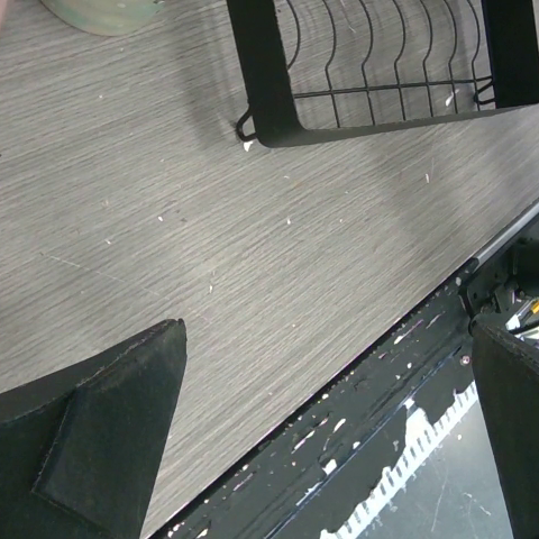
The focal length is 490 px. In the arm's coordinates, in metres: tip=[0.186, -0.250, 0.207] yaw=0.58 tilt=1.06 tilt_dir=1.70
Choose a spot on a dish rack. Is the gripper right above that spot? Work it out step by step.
Dish rack: pixel (361, 67)
Spot straight below the gripper: (142, 310)
Gap right in the image ≈ 0.169 m
Gap up in the image ≈ 0.196 m
Image right, in the arm's axes = (cos(yaw), sin(yaw)) = (cos(0.58), sin(0.58)) = (0.836, 0.548)
Image up, in the arm's axes = (-sin(yaw), cos(yaw)) = (-0.548, 0.836)
Move = gap right · image right + gap up · image up = 0.169 · (0.836, 0.548) + 0.196 · (-0.548, 0.836) = (0.034, 0.256) m
New position = tip + move = (0.186, -0.250) + (0.034, 0.256) = (0.220, 0.006) m
Distance to move = √(0.034² + 0.256²) = 0.258 m
Lined up (within 0.02 m)? 0.258 ≥ 0.02, so no
